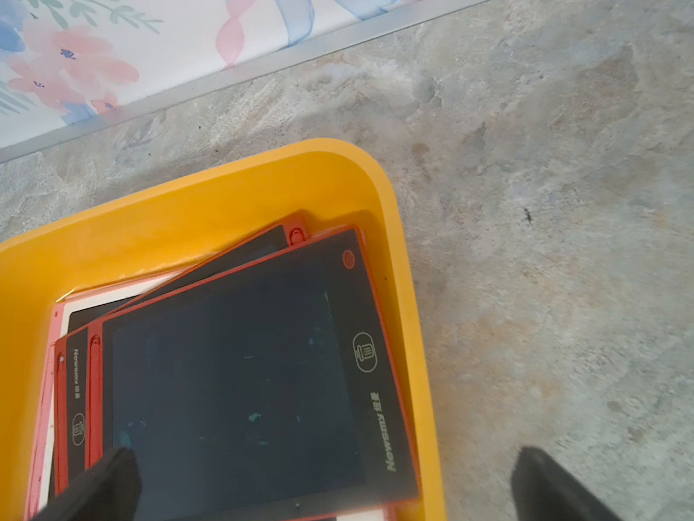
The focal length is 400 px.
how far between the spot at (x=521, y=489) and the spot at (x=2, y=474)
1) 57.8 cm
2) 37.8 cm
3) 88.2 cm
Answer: 2) 37.8 cm
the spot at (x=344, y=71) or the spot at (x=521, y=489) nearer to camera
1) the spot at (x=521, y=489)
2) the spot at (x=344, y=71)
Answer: 1) the spot at (x=521, y=489)
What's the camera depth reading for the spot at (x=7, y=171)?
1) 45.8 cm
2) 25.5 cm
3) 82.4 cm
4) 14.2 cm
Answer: 1) 45.8 cm
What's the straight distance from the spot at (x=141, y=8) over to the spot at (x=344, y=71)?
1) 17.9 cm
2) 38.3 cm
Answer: 1) 17.9 cm
